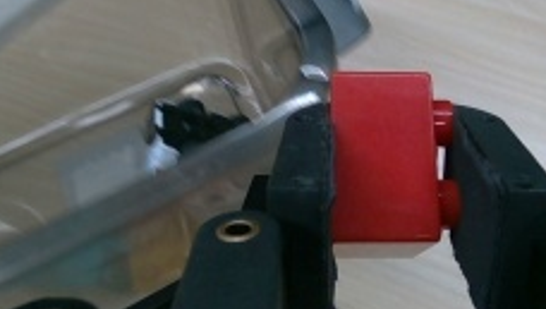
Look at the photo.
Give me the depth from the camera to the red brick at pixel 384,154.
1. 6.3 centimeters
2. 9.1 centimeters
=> 2
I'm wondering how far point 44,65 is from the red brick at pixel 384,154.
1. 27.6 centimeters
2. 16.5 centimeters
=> 1
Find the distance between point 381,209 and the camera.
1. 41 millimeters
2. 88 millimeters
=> 2
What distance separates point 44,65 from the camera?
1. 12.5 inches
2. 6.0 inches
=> 1
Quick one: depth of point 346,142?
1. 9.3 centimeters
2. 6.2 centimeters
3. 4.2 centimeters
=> 1
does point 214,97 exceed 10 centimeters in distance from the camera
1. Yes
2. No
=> 1
